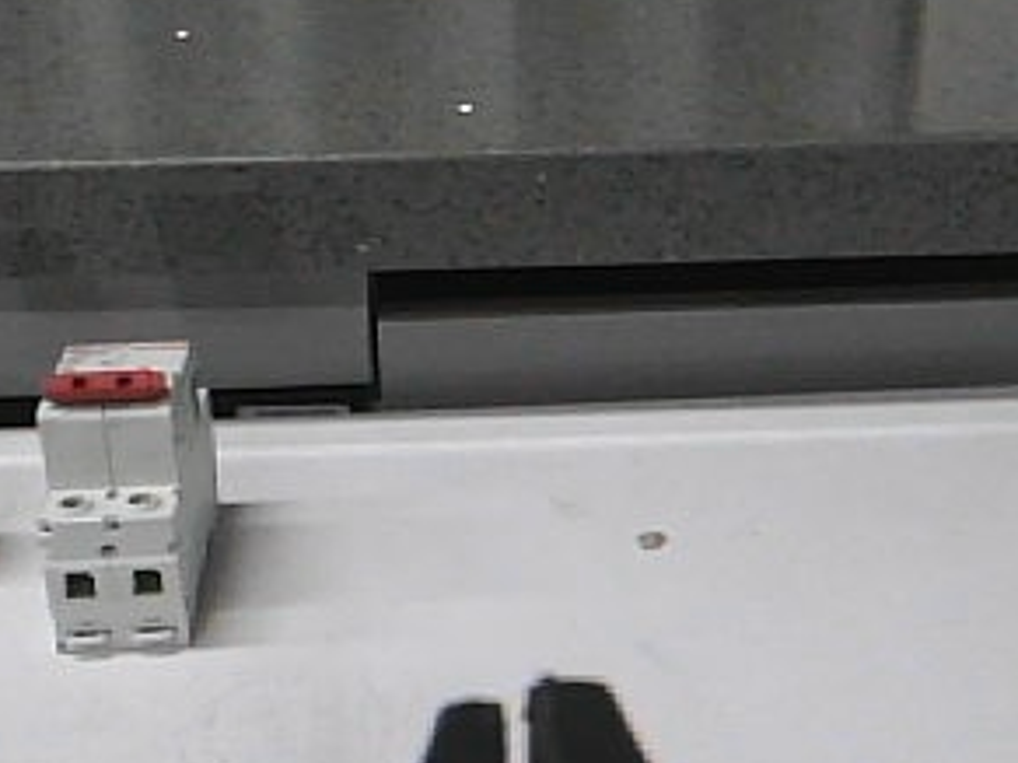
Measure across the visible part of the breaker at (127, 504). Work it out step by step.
Real size ≈ 8.2 cm
Edge pixels: (122, 343), (132, 648)
Size in pixels = √((132 − 122)² + (648 − 343)²) = 305 px
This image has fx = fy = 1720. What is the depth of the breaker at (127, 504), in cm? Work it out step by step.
Depth = focal length × real size ÷ size in pixels = 1720 × 8.2 ÷ 305 = 46.2 cm
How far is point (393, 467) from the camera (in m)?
0.546
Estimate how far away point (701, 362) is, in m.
0.581
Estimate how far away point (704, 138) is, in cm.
54.6
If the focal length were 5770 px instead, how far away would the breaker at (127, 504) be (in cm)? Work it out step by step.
Depth = focal length × real size ÷ size in pixels = 5770 × 8.2 ÷ 305 = 155.1 cm
